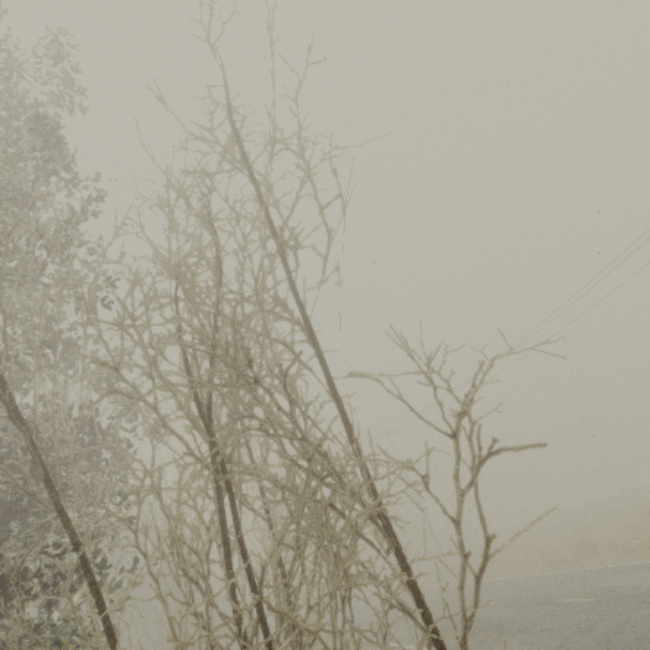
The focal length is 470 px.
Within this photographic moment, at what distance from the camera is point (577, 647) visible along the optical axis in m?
10.4

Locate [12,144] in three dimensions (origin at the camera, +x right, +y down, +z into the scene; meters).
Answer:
(-5.74, -3.27, 8.33)

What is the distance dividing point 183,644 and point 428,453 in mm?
2817

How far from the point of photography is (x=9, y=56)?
9332 mm

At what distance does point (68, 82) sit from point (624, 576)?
2018cm

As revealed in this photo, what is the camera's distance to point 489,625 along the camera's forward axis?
14659 millimetres

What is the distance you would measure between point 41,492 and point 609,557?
20883 mm

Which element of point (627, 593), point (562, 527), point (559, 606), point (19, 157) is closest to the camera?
point (19, 157)

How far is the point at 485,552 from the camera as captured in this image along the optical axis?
4.34m

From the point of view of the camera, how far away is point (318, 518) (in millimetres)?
5280

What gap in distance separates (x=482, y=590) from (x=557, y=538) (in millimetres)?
9921

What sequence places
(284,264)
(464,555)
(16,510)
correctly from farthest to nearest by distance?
(16,510) → (284,264) → (464,555)

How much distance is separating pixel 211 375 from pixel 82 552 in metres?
2.39

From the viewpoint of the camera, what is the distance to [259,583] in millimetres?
4758

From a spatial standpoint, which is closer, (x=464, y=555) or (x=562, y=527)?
(x=464, y=555)

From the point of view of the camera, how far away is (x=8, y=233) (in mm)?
6124

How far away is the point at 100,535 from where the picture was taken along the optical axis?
9.24 metres

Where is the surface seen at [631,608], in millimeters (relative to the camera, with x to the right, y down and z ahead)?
(7289, 6847, 11451)

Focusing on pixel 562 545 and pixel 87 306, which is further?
pixel 562 545

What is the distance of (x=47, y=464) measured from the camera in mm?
9263

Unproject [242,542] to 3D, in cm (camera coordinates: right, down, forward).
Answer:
(-88, 227, 466)

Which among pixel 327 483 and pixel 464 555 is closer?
pixel 464 555
